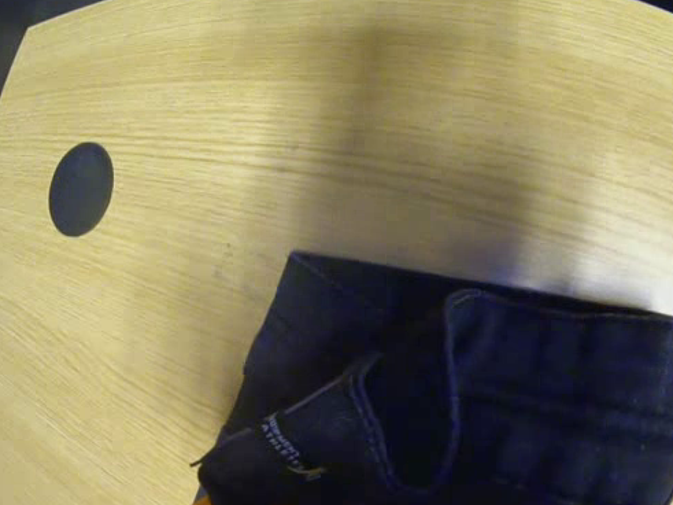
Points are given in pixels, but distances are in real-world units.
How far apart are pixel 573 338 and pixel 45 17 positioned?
1.446 feet

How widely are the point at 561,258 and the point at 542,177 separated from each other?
0.031 m

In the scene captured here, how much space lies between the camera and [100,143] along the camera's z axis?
0.210 m

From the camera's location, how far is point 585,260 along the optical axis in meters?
0.134

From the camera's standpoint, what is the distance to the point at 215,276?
6.98 inches

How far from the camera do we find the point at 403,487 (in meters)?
0.124

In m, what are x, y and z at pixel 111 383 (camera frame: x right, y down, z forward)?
(-0.112, 0.074, 0.191)

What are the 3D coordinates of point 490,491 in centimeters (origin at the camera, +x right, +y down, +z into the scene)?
(5.7, 8.6, 12.1)

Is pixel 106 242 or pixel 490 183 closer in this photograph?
pixel 490 183

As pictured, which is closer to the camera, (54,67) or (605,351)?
(605,351)

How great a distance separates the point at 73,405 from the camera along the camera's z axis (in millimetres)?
200

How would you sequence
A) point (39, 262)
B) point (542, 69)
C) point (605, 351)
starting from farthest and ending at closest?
1. point (39, 262)
2. point (542, 69)
3. point (605, 351)

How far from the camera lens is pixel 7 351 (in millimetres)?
225

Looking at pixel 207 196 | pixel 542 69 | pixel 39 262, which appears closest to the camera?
pixel 542 69

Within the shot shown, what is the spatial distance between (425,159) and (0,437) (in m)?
0.343

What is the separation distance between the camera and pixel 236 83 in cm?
18.5

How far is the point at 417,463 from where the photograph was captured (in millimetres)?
129

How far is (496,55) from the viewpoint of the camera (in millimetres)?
149

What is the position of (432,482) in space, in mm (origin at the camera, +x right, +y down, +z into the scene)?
(36, 83, 126)

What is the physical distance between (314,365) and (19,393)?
21.4 cm

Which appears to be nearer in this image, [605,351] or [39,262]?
[605,351]

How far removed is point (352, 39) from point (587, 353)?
0.525 feet
